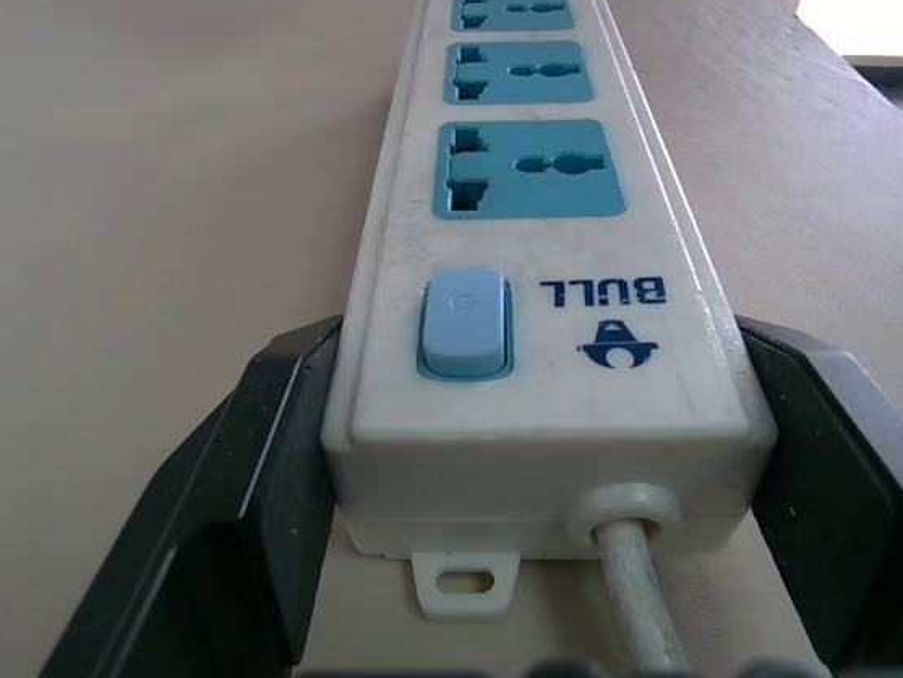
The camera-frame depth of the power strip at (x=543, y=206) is 110 millimeters.
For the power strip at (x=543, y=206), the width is 59 millimeters.
